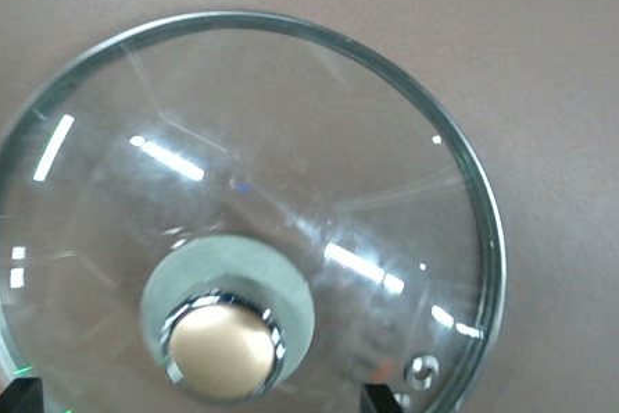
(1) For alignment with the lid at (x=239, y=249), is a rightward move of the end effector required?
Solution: yes
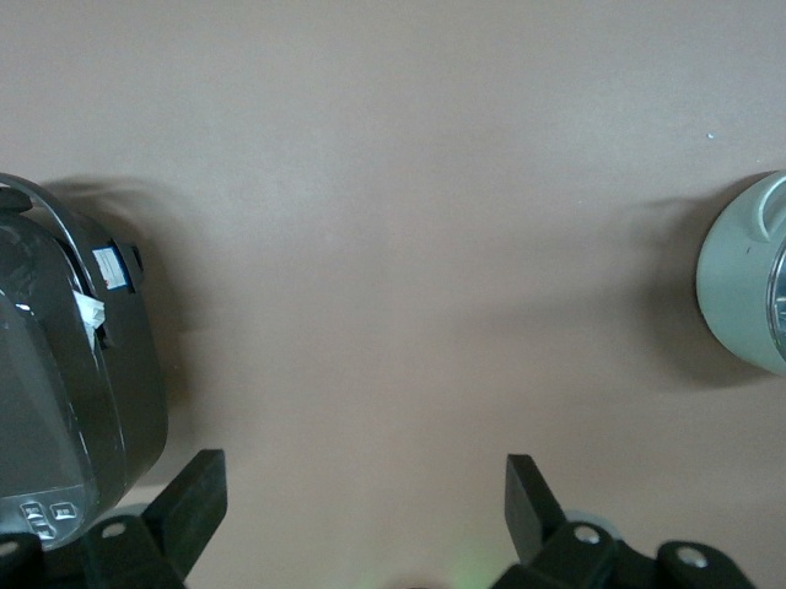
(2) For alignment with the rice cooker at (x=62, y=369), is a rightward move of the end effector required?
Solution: no
